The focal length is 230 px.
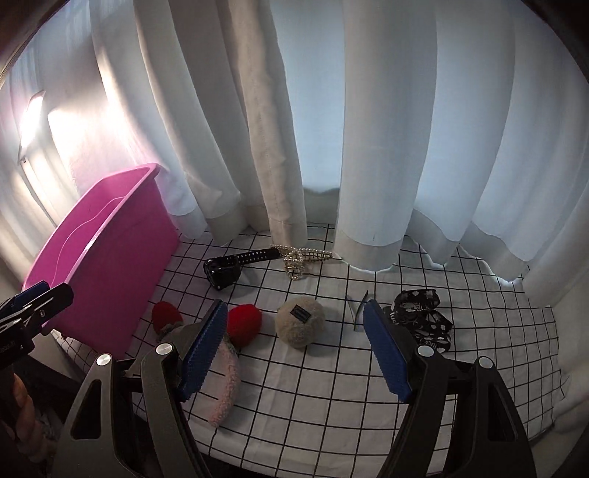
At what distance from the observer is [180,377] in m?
0.061

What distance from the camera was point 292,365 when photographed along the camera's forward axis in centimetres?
28.4

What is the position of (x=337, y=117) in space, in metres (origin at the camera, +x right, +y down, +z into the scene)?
(0.061, -0.196, 0.290)

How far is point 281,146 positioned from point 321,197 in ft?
0.556

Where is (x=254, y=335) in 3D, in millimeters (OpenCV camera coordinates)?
(-60, 125, 308)

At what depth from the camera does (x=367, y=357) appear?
11.08 inches

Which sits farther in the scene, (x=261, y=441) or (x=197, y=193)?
(x=197, y=193)

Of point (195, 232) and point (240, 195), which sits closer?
point (240, 195)

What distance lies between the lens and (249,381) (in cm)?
27.0

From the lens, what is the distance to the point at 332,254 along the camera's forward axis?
0.407 metres

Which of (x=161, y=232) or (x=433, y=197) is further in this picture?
(x=161, y=232)

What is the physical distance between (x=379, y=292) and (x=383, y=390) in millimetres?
159

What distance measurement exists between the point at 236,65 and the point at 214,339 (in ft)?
1.031

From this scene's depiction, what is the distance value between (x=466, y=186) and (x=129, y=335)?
59.6cm

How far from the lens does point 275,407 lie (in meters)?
0.244

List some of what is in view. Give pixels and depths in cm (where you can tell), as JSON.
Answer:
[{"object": "black grid", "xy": [331, 386], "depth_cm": 26.0}, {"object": "round beige fluffy hair tie", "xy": [300, 322]}]

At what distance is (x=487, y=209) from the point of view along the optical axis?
277mm

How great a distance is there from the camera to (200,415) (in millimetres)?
232
